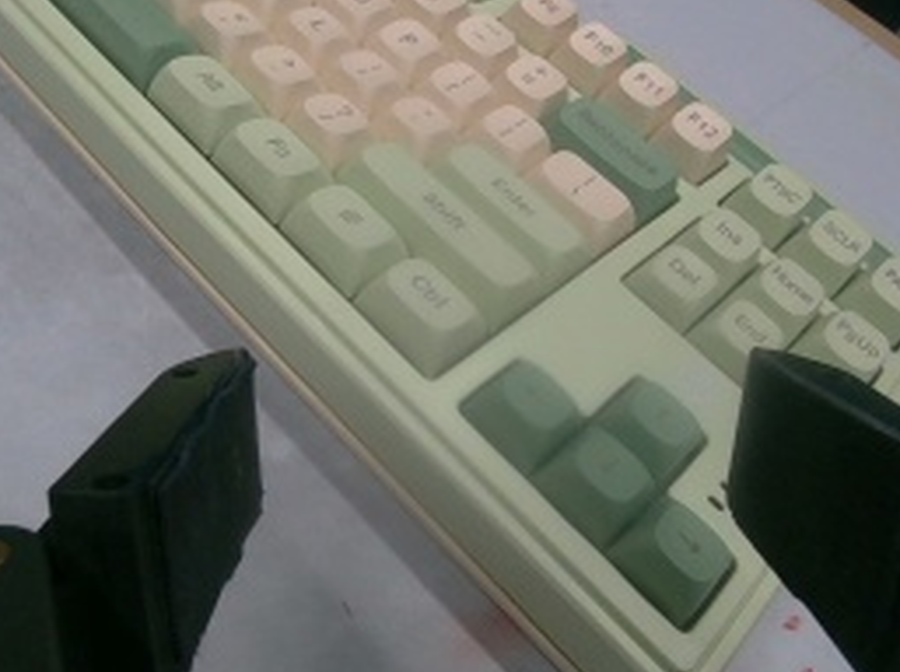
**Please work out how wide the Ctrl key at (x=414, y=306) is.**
roughly 2.1 cm

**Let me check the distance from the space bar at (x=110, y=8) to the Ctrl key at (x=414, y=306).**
roughly 10.2 cm

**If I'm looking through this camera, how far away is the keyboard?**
roughly 16.4 cm

